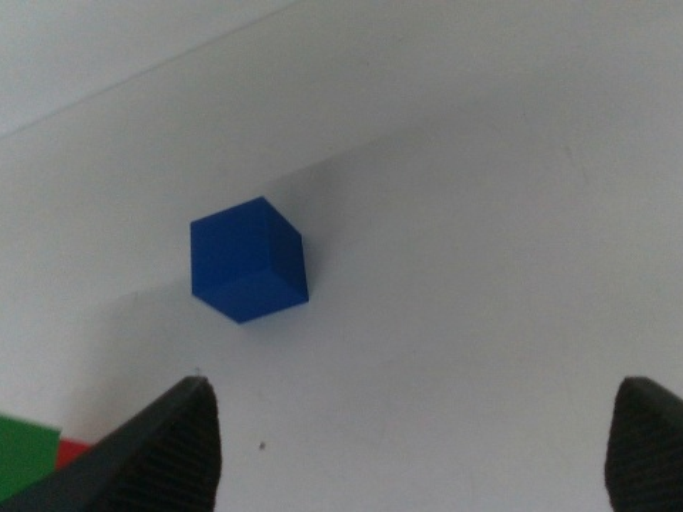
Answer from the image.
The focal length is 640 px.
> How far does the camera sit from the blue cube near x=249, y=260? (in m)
0.372
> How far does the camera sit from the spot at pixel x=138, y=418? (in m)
0.100
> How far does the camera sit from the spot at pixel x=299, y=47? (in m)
0.520
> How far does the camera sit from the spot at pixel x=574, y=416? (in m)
0.313
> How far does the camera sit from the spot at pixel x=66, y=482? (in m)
0.082
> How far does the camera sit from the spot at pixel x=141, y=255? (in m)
0.489
